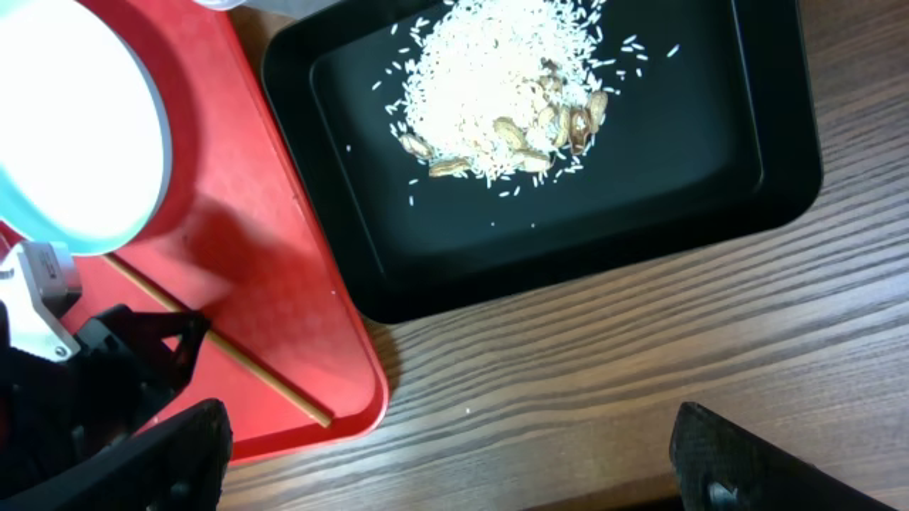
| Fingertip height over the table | 22.0 cm. |
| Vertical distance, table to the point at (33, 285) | 10.3 cm. |
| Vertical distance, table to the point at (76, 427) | 13.6 cm. |
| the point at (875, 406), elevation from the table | 0.0 cm. |
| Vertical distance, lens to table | 30.0 cm. |
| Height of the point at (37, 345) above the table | 11.3 cm. |
